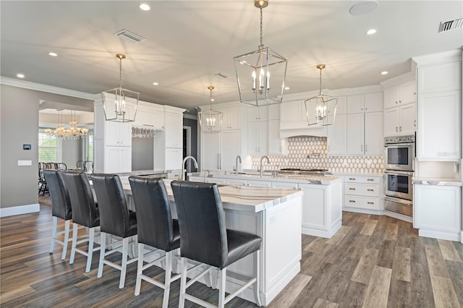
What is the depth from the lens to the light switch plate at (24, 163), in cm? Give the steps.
Edges: (17, 163), (31, 163)
Physical size across the line of sight ≈ 30.3 cm
Size in pixels = 31 - 17 = 14 px
Focal length ≈ 260 px
Depth = focal length * physical size / size in pixels = 260 * 30.3 / 14 = 562.7 cm
